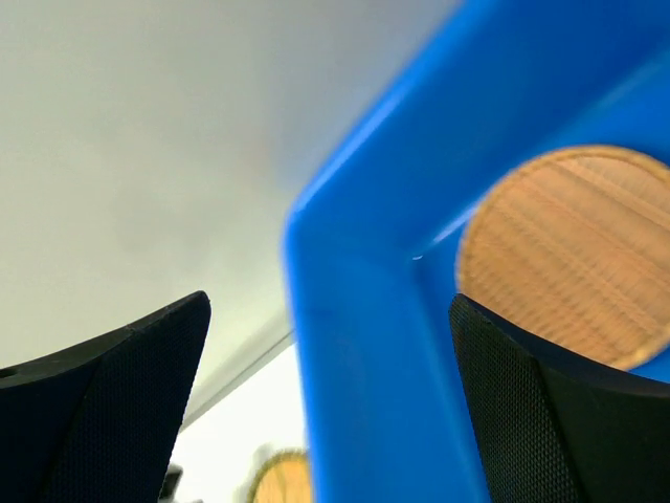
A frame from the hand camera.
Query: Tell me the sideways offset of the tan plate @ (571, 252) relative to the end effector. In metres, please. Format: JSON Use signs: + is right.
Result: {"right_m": 0.18}
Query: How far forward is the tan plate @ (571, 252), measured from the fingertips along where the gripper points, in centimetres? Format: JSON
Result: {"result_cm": 12}
